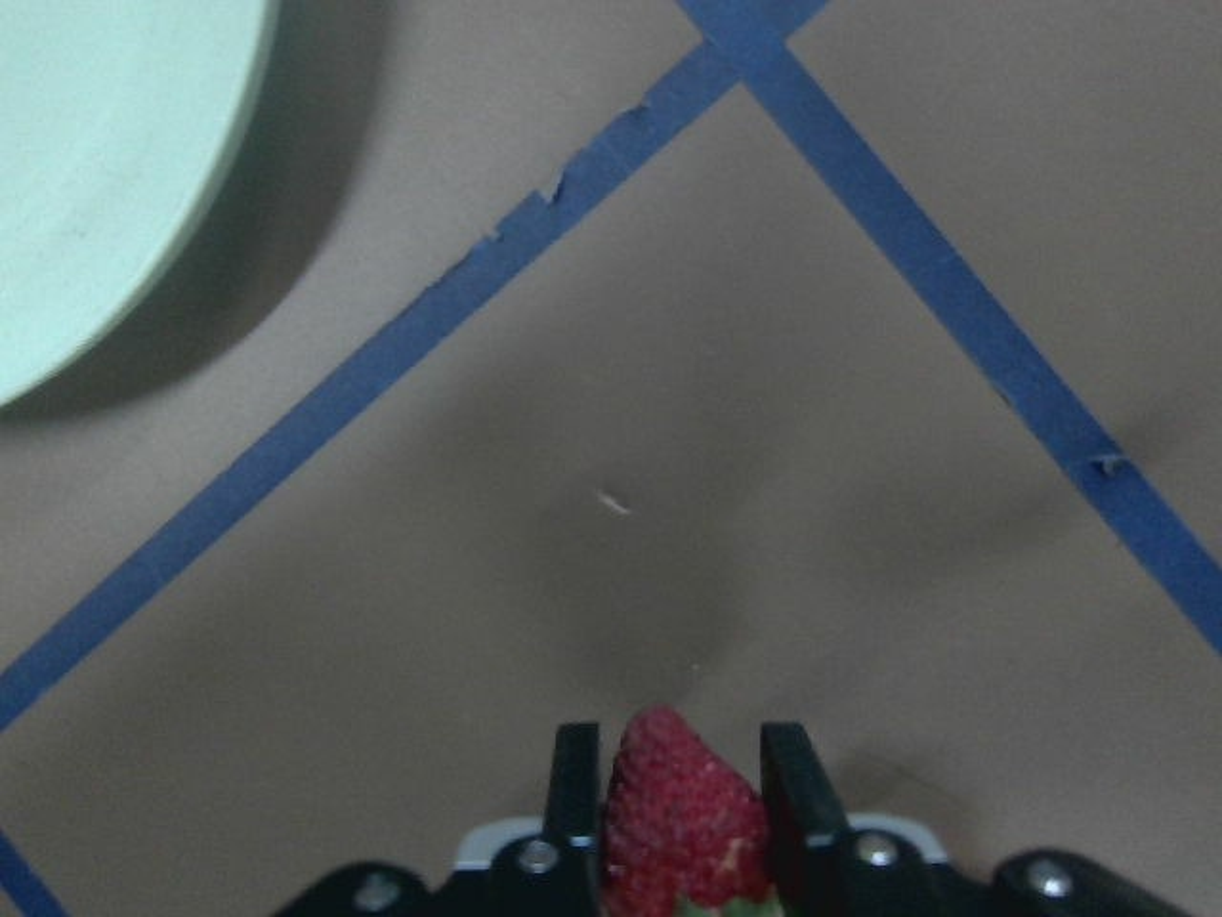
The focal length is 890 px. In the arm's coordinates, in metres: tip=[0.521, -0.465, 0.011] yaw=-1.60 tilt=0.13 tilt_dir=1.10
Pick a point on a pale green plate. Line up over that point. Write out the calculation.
Pale green plate: at (125, 94)
Where the gripper would land: (681, 781)
Gap right in the image ≈ -0.101 m
Gap up in the image ≈ 0.129 m
Image right, in the arm's axes = (cos(yaw), sin(yaw)) = (cos(-1.60), sin(-1.60)) = (-0.029, -1.000)
Image up, in the arm's axes = (-sin(yaw), cos(yaw)) = (1.000, -0.029)
Move = gap right × image right + gap up × image up = -0.101 × (-0.029, -1.000) + 0.129 × (1.000, -0.029) = (0.132, 0.097) m
New position = tip + move = (0.521, -0.465) + (0.132, 0.097) = (0.653, -0.368) m
Distance to move = √(0.132² + 0.097²) = 0.164 m
Lined up before the move (within 0.02 m)? 0.164 ≥ 0.02, so no
